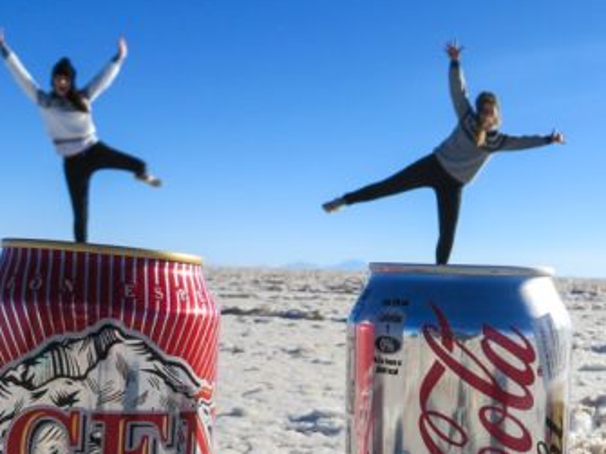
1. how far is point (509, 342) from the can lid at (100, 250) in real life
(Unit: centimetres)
That's roughly 11.5cm.
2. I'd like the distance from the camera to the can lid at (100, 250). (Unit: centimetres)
It's about 31.2cm away.
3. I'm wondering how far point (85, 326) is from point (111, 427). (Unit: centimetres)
approx 2.8cm
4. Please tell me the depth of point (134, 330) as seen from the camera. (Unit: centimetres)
31.1cm or so.
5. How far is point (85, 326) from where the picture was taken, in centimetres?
30.7cm.
